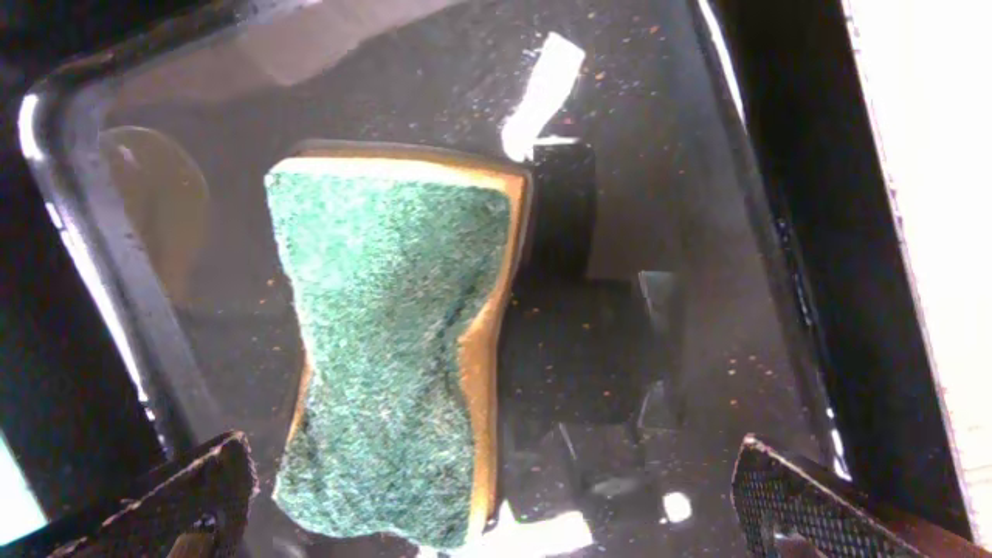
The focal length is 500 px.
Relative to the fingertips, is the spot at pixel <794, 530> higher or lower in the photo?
In the photo, the spot at pixel <794, 530> appears lower than the fingertips.
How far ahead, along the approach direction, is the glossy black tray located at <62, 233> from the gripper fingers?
55 millimeters more.
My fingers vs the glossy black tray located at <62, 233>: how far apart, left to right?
Something like 117 millimeters to the left.
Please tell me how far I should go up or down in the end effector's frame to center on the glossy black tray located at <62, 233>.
Shift 26 millimeters up.
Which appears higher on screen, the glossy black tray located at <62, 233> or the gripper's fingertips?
In the picture, the glossy black tray located at <62, 233> appears higher than the gripper's fingertips.
